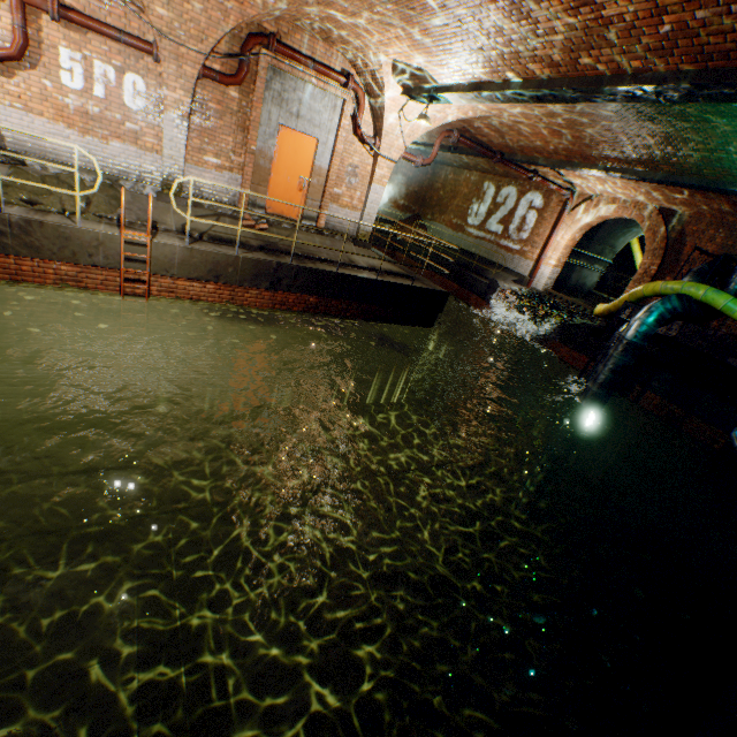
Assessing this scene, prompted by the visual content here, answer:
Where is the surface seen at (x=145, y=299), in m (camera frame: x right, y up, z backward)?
(-4.71, 1.45, -7.79)

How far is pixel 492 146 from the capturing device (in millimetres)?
12477

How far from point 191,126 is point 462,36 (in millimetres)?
6073

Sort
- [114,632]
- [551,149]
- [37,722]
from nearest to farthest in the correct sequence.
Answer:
[37,722] → [114,632] → [551,149]

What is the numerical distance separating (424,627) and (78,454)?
8.23 meters

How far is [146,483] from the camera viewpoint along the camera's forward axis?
27.1 ft

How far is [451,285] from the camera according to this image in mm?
18016

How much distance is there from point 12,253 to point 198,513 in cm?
601

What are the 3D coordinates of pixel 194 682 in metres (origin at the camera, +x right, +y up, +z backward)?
(-2.69, -4.84, -5.68)

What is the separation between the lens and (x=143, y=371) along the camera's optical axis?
8.54 m

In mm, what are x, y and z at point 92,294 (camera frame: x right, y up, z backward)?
(-5344, 1439, -7141)

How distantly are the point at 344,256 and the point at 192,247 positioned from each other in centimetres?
446

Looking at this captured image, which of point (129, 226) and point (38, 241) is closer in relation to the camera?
point (38, 241)

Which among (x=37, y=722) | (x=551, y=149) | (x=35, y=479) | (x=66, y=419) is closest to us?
(x=37, y=722)

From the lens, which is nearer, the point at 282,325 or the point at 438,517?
the point at 282,325

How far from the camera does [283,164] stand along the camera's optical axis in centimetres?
962

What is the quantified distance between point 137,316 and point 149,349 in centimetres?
83

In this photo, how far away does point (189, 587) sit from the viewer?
682 cm

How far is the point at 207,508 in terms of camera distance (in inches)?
329

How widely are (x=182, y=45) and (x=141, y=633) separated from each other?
35.6 feet

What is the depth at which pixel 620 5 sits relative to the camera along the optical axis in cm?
406

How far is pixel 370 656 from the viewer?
6.84 meters

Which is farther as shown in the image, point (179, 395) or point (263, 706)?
point (179, 395)
